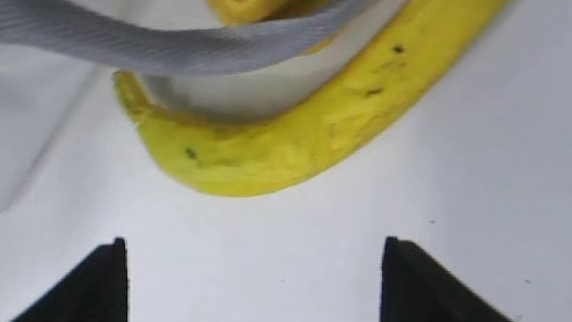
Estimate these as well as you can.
Operator: How much further along its pointing direction must the tool tip go to reach the level of the banana at x=270, y=155?
1. 142 millimetres
2. 66 millimetres
3. 31 millimetres
4. 14 millimetres
Robot: 1. 142 millimetres
Operator: How far is the banana at x=270, y=155 displaced sideways from the gripper fingers?
Robot: 12 millimetres to the right
